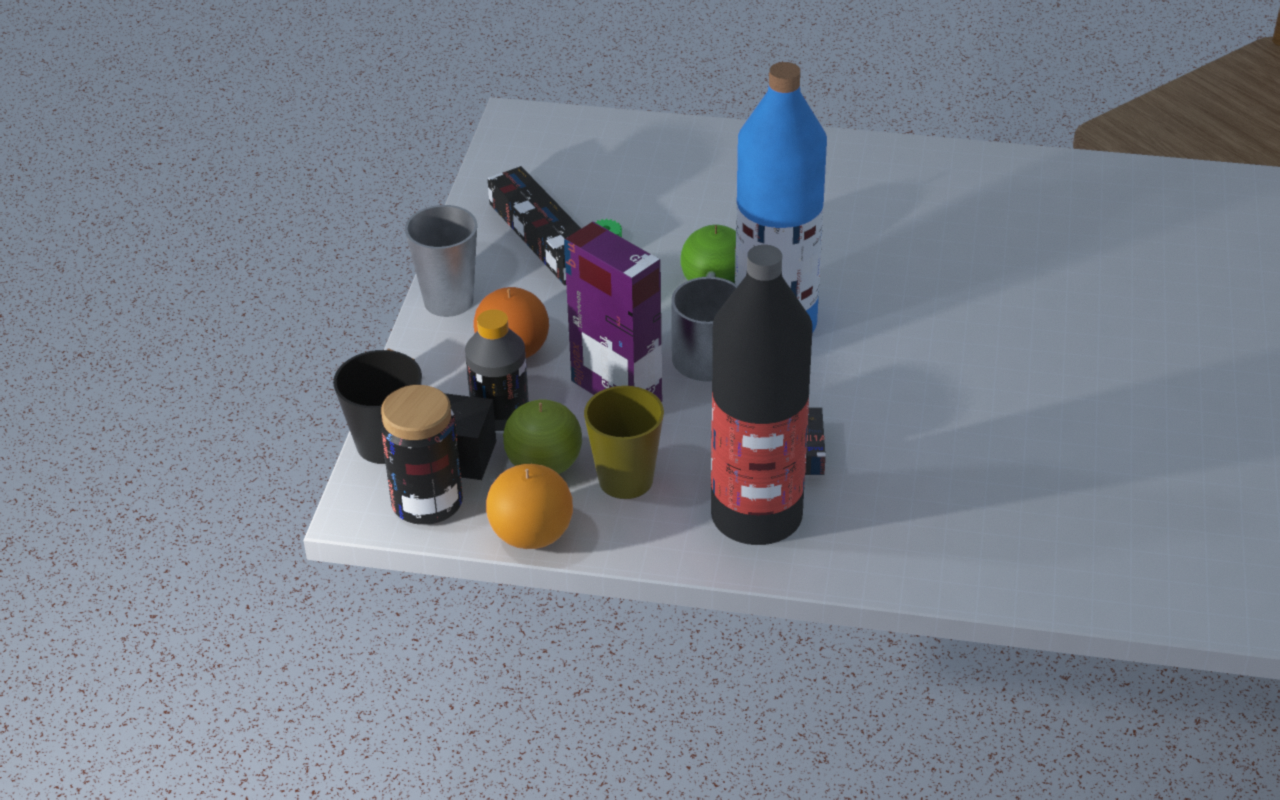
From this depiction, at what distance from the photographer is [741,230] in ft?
6.783

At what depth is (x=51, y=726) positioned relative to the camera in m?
2.579

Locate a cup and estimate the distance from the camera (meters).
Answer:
[444,257], 2.118 meters

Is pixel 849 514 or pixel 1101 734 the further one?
pixel 1101 734

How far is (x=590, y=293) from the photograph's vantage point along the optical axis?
1.995 meters

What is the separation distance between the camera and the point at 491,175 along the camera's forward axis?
237.4cm

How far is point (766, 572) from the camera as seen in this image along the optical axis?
1.898 metres

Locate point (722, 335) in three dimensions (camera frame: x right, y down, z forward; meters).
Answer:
(0.072, -0.056, 1.784)

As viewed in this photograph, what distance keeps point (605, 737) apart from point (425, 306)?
0.660 metres

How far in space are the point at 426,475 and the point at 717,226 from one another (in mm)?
473

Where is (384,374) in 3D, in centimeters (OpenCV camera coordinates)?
(-25.3, -2.5, 202.4)

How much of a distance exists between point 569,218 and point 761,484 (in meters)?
0.503

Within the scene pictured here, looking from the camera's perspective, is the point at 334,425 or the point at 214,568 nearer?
the point at 214,568

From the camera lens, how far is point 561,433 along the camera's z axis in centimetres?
195.5

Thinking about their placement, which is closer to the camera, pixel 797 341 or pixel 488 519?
pixel 797 341

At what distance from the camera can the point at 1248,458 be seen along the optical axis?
2001 millimetres

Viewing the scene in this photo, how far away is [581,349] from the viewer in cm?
205.7

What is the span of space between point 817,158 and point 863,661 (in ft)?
2.844
